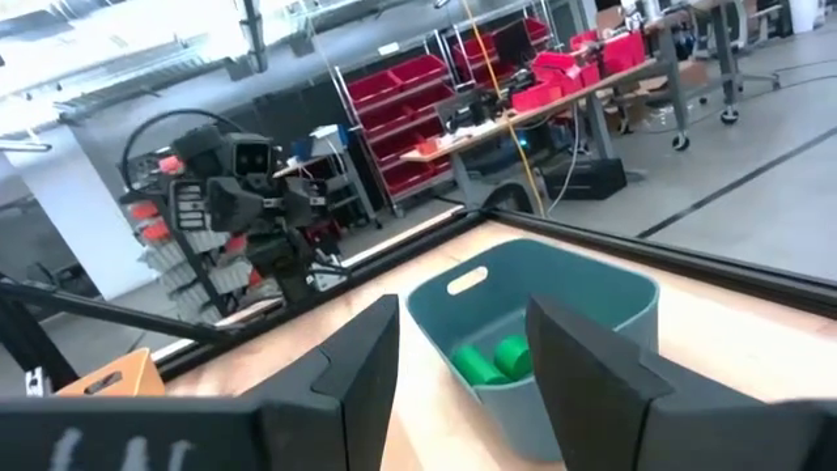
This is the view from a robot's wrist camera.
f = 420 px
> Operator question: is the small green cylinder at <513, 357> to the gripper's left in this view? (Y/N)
N
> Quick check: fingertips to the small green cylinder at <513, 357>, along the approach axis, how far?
20.0 cm
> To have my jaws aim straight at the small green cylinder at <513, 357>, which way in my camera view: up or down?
Down
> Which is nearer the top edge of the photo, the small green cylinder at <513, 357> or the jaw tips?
The jaw tips
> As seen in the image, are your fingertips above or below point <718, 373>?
Above
